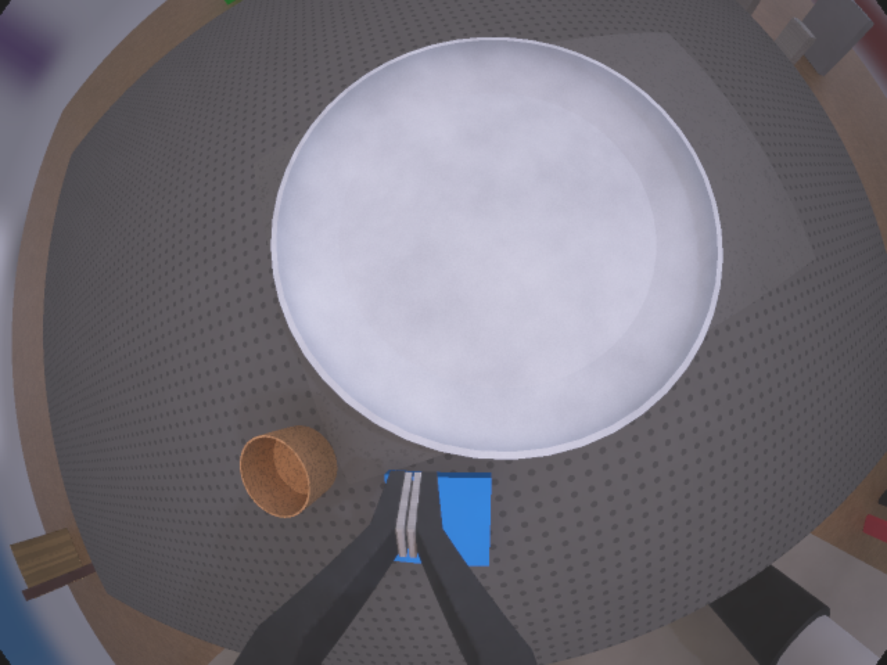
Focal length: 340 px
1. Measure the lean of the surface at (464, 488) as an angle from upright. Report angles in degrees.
around 90 deg
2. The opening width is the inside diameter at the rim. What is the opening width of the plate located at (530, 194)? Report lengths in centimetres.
around 21.9 centimeters
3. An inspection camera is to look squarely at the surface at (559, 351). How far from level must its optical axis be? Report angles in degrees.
around 90 deg
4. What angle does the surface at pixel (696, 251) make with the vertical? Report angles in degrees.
around 40 deg
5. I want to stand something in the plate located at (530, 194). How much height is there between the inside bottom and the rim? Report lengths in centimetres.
around 2.6 centimeters
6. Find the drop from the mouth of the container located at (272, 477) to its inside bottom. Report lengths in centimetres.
around 3.0 centimeters
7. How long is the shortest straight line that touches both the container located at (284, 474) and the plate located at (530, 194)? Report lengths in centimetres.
around 3.6 centimeters
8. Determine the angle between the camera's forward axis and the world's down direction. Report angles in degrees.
around 8 deg
